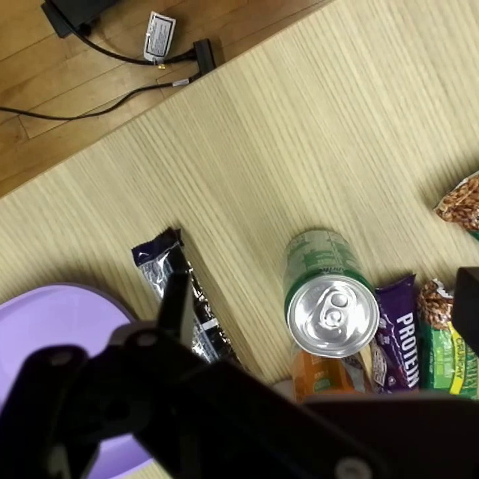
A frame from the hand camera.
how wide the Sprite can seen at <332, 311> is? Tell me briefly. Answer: It's about 5.1 centimetres across.
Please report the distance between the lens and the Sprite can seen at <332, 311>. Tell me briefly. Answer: Close to 28.8 centimetres.
